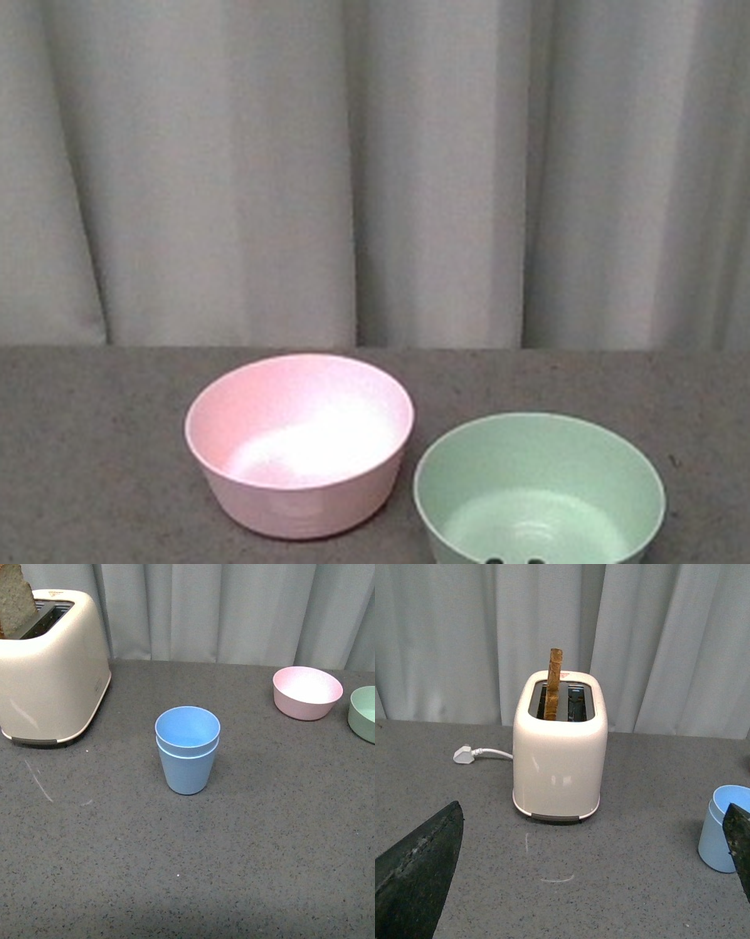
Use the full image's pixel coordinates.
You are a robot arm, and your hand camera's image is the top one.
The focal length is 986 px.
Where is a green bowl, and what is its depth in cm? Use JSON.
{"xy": [542, 500], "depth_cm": 51.8}
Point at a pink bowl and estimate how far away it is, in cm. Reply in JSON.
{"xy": [302, 442], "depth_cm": 56.6}
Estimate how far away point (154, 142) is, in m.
0.60
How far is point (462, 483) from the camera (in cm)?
50.5
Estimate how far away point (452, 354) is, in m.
0.67
